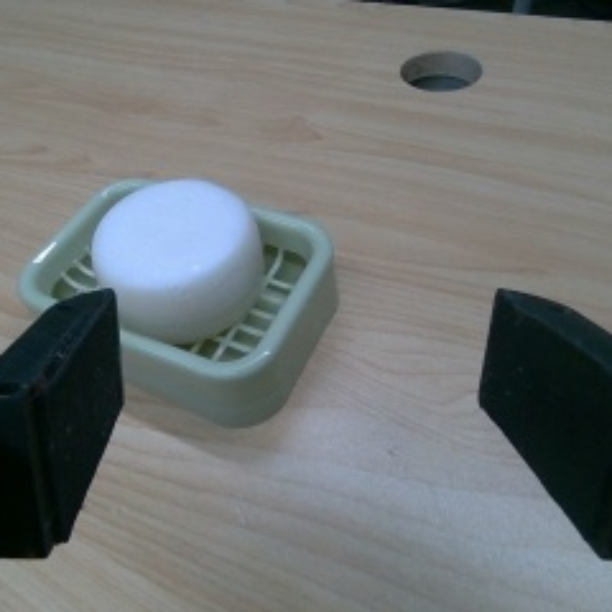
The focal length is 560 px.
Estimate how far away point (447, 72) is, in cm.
37.3
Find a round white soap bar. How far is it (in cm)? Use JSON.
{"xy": [177, 258], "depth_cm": 19.9}
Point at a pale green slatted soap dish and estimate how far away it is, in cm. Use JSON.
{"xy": [297, 340], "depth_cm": 20.8}
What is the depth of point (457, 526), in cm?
18.0
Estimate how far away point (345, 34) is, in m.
0.398
